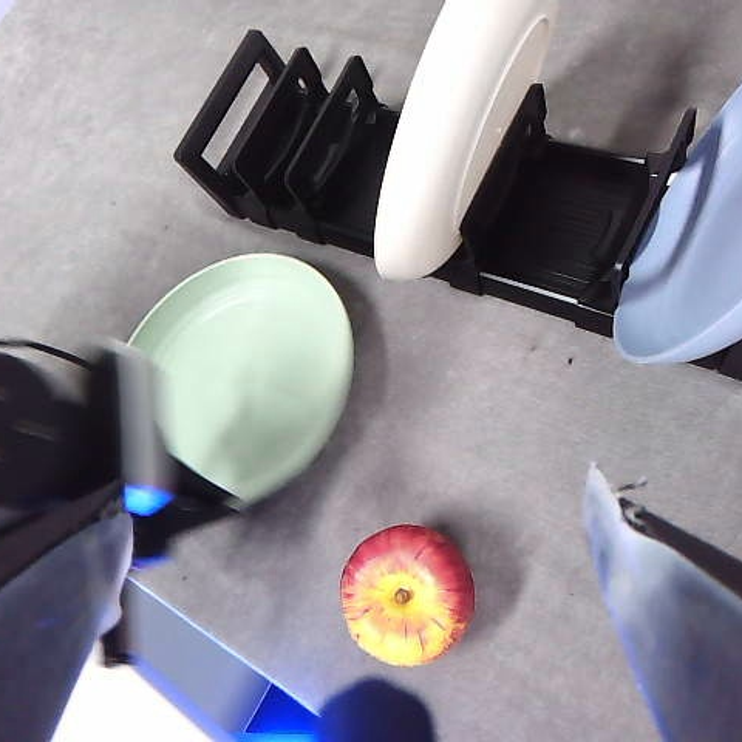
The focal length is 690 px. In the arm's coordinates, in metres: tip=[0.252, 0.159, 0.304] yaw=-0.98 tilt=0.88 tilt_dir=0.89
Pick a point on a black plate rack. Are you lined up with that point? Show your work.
Black plate rack: pixel (306, 147)
Spot straight below the gripper: (537, 638)
Offset right in the picture ≈ -0.113 m
Offset up in the picture ≈ 0.306 m
Picture right, in the arm's axes = (cos(yaw), sin(yaw)) = (cos(-0.98), sin(-0.98)) = (0.557, -0.830)
Picture up, in the arm's axes = (-sin(yaw), cos(yaw)) = (0.830, 0.557)
Move = offset right × picture right + offset up × picture up = -0.113 × (0.557, -0.830) + 0.306 × (0.830, 0.557) = (0.191, 0.264) m
Target = tip + move = (0.252, 0.159) + (0.191, 0.264) = (0.443, 0.423) m
Distance to move = √(0.191² + 0.264²) = 0.326 m
Lined up (within 0.02 m)? 0.326 ≥ 0.02, so no
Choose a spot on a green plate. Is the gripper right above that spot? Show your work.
Green plate: pixel (251, 373)
Spot straight below the gripper: (537, 638)
Offset right in the picture ≈ -0.189 m
Offset up in the picture ≈ 0.186 m
Picture right, in the arm's axes = (cos(yaw), sin(yaw)) = (cos(-0.98), sin(-0.98)) = (0.557, -0.830)
Picture up, in the arm's axes = (-sin(yaw), cos(yaw)) = (0.830, 0.557)
Move = offset right × picture right + offset up × picture up = -0.189 × (0.557, -0.830) + 0.186 × (0.830, 0.557) = (0.049, 0.260) m
Target = tip + move = (0.252, 0.159) + (0.049, 0.260) = (0.301, 0.419) m
Distance to move = √(0.049² + 0.260²) = 0.265 m
Lined up (within 0.02 m)? 0.265 ≥ 0.02, so no
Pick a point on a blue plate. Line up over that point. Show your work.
Blue plate: pixel (730, 217)
Spot straight below the gripper: (537, 638)
Offset right in the picture ≈ 0.130 m
Offset up in the picture ≈ 0.208 m
Picture right, in the arm's axes = (cos(yaw), sin(yaw)) = (cos(-0.98), sin(-0.98)) = (0.557, -0.830)
Picture up, in the arm's axes = (-sin(yaw), cos(yaw)) = (0.830, 0.557)
Move = offset right × picture right + offset up × picture up = 0.130 × (0.557, -0.830) + 0.208 × (0.830, 0.557) = (0.245, 0.008) m
Target = tip + move = (0.252, 0.159) + (0.245, 0.008) = (0.497, 0.167) m
Distance to move = √(0.245² + 0.008²) = 0.245 m
Lined up to begin with (within 0.02 m)? 0.245 ≥ 0.02, so no
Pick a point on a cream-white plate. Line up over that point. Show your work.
Cream-white plate: pixel (459, 125)
Spot straight below the gripper: (537, 638)
Offset right in the picture ≈ 0.006 m, ignoring height (the point only appears left of the landing spot because of the viewpoint)
Offset up in the picture ≈ 0.202 m
Picture right, in the arm's axes = (cos(yaw), sin(yaw)) = (cos(-0.98), sin(-0.98)) = (0.557, -0.830)
Picture up, in the arm's axes = (-sin(yaw), cos(yaw)) = (0.830, 0.557)
Move = offset right × picture right + offset up × picture up = 0.006 × (0.557, -0.830) + 0.202 × (0.830, 0.557) = (0.171, 0.108) m
Target = tip + move = (0.252, 0.159) + (0.171, 0.108) = (0.423, 0.267) m
Distance to move = √(0.171² + 0.108²) = 0.202 m
Lined up to begin with (within 0.02 m)? 0.202 ≥ 0.02, so no
